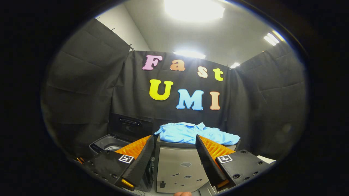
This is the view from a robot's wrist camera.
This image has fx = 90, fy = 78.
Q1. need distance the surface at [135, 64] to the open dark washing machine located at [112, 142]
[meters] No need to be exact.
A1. approx. 1.20 meters

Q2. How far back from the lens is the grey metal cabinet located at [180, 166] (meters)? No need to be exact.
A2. approx. 0.27 meters

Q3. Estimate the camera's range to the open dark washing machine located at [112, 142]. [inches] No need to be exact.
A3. approx. 18 inches

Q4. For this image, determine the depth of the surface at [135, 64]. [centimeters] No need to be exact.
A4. approx. 112 centimeters

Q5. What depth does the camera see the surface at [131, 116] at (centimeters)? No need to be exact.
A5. approx. 103 centimeters

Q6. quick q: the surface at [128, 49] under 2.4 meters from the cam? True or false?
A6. true

